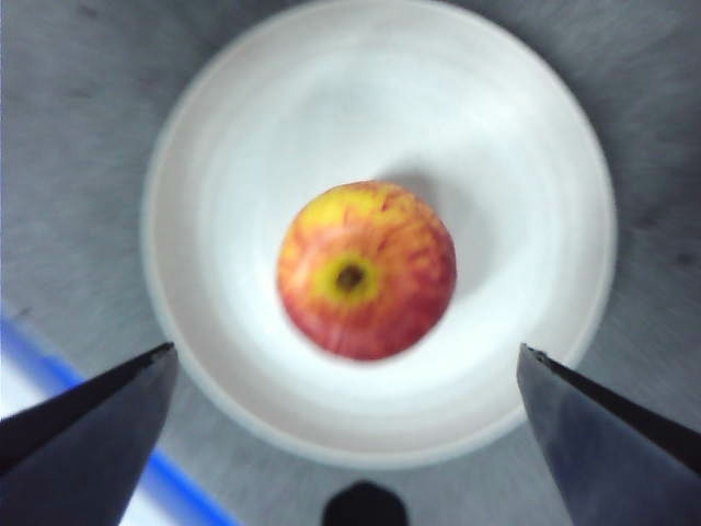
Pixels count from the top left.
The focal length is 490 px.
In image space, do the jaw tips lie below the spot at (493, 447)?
no

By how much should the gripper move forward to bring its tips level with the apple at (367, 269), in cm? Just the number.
4.5

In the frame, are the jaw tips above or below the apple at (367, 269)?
below

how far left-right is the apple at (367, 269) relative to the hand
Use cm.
0.3 right

